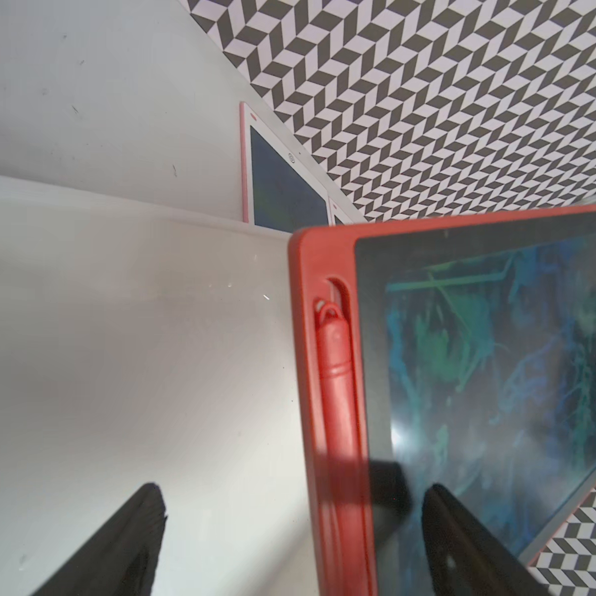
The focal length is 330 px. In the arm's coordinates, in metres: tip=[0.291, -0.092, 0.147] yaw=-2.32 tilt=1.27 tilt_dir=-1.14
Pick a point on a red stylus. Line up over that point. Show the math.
Red stylus: at (335, 393)
Where the gripper would land: (262, 495)
Gap right in the picture ≈ -0.014 m, after correcting for the viewing angle (in raw pixels, the point is right of the landing spot)
Gap up in the picture ≈ 0.015 m
Picture right, in the arm's axes = (cos(yaw), sin(yaw)) = (cos(-2.32), sin(-2.32)) = (-0.681, -0.732)
Picture up, in the arm's axes = (-sin(yaw), cos(yaw)) = (0.732, -0.681)
Move = gap right × picture right + gap up × picture up = -0.014 × (-0.681, -0.732) + 0.015 × (0.732, -0.681) = (0.021, 0.000) m
Target = tip + move = (0.291, -0.092) + (0.021, 0.000) = (0.312, -0.092) m
Length of the move = √(0.021² + 0.000²) = 0.021 m
Lined up before the move (within 0.02 m)? 0.021 ≥ 0.02, so no
